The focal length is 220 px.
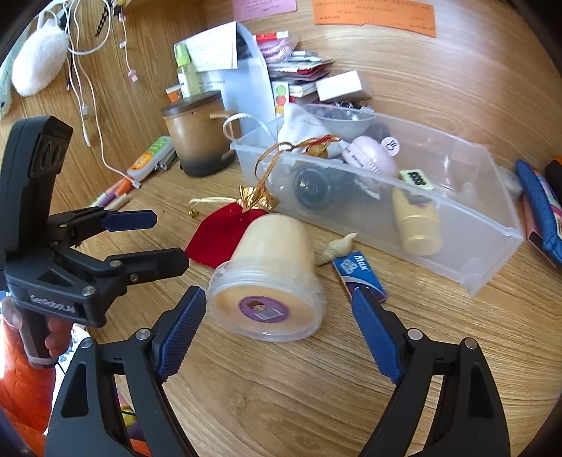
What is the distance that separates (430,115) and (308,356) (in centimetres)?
38.7

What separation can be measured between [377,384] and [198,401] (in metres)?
0.120

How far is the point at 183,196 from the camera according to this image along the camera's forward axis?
0.275 metres

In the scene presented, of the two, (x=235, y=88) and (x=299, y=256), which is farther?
(x=235, y=88)

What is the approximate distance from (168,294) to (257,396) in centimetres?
11.7

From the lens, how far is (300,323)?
11.5 cm

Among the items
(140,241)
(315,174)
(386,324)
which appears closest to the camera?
(386,324)

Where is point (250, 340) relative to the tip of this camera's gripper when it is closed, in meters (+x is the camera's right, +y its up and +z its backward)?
(-0.020, -0.039, -0.010)

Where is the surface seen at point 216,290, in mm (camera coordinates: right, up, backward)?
(-32, -30, -109)

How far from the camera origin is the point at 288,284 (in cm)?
10.0

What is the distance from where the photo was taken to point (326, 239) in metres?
0.194

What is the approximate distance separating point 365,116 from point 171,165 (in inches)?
13.13

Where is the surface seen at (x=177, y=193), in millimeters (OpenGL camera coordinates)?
(-143, 57, -283)

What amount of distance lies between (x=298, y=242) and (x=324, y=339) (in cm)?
7.0

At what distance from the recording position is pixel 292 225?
0.138m

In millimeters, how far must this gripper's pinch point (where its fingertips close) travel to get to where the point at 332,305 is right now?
48

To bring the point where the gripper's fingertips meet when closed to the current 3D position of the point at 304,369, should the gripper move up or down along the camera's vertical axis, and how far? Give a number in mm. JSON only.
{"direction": "down", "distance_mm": 53}

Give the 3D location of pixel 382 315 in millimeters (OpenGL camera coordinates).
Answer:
(45, -36, -81)

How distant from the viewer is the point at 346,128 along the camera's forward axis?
0.269 meters

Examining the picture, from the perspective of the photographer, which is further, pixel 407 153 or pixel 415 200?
pixel 407 153

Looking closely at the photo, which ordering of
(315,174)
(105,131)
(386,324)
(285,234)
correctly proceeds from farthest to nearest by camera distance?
(105,131) > (315,174) > (285,234) > (386,324)

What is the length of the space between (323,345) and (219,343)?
0.243ft

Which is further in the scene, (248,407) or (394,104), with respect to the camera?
(394,104)

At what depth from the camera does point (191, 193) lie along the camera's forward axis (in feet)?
0.915

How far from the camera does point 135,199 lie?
295 mm

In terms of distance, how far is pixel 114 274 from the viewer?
8.8cm

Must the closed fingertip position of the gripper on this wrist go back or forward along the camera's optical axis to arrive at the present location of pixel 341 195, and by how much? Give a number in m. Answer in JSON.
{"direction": "forward", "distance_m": 0.031}
